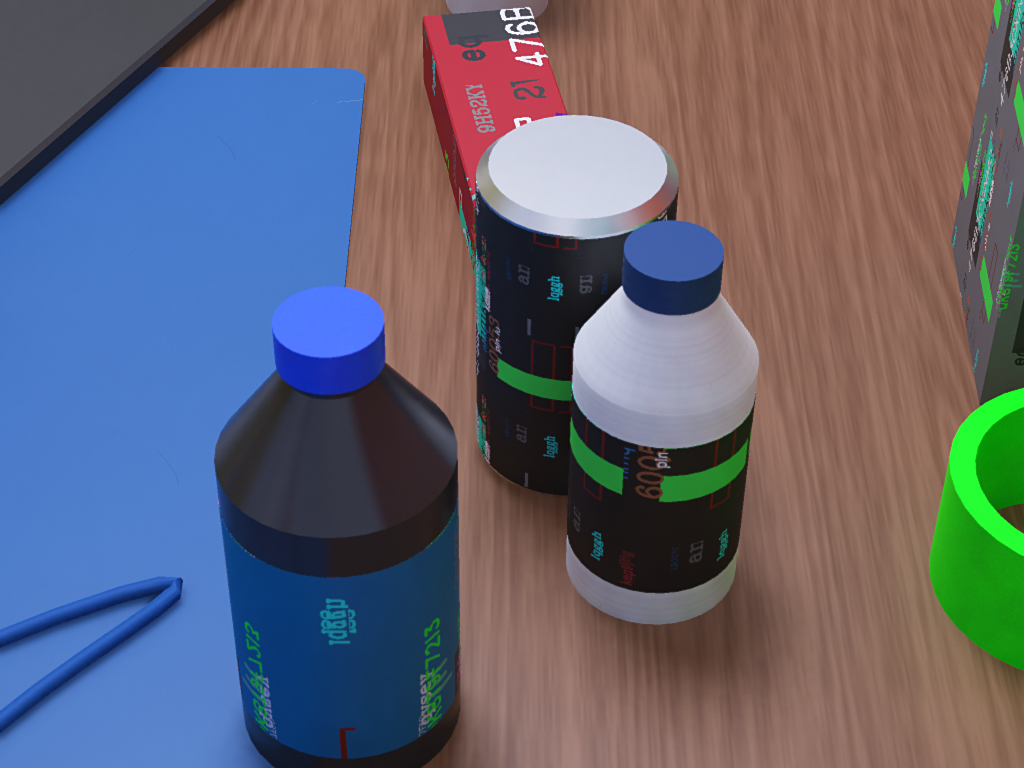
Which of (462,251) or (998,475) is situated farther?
(462,251)

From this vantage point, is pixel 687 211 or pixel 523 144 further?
pixel 687 211

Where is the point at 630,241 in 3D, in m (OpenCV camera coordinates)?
(0.036, -0.043, 0.627)

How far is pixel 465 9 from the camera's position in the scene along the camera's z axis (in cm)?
96.9

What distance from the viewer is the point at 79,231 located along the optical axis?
84.6cm

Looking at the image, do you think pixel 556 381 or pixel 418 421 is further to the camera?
pixel 556 381

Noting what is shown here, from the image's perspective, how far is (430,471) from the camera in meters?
0.575

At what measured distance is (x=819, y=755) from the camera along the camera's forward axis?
2.129ft

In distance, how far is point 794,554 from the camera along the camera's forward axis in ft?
2.344

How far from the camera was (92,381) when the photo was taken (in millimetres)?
776

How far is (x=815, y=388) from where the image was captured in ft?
2.558

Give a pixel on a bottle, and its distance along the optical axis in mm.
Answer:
(342,547), 566 mm

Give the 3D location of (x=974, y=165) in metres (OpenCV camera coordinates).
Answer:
(0.178, -0.084, 0.803)

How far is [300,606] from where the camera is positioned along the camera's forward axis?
1.912 ft

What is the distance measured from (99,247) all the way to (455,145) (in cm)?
14.9

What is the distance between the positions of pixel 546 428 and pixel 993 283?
0.579ft

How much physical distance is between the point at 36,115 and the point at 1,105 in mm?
18

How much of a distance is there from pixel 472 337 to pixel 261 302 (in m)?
0.084
